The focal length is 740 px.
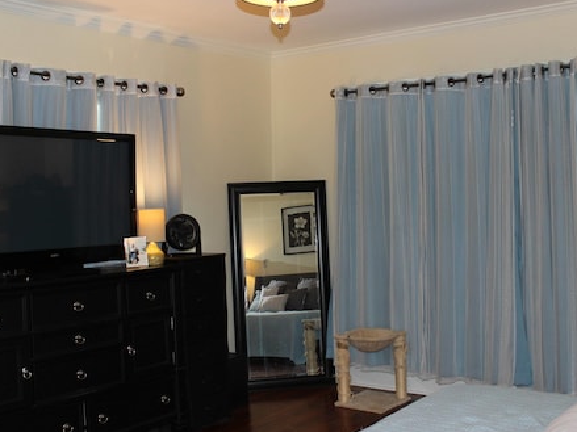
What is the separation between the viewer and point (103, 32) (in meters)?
4.78

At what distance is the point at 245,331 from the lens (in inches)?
218

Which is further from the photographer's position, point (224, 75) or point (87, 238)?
point (224, 75)

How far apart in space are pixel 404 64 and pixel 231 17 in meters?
1.36

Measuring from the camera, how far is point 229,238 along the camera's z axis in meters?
5.69

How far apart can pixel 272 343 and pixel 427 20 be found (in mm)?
2616

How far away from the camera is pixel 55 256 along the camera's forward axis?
13.6 ft

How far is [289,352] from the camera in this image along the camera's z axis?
222 inches

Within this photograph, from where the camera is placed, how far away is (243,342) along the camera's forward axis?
5526 mm

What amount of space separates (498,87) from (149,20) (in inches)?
93.1

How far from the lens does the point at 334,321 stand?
562 cm

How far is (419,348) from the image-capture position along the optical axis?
207 inches

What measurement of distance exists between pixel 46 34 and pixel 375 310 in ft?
9.64

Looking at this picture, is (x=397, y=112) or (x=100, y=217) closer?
(x=100, y=217)

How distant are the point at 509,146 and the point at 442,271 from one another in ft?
3.19

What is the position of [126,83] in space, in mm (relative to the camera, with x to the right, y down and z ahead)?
(-1048, -862, 4799)

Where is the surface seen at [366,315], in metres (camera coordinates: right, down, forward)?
(0.57, 0.74, 5.48)

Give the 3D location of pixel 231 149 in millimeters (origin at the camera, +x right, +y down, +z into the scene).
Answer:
(-441, -524, 5772)

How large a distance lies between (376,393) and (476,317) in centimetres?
95

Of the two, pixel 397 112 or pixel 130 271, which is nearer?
pixel 130 271

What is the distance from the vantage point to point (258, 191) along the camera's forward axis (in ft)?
18.6
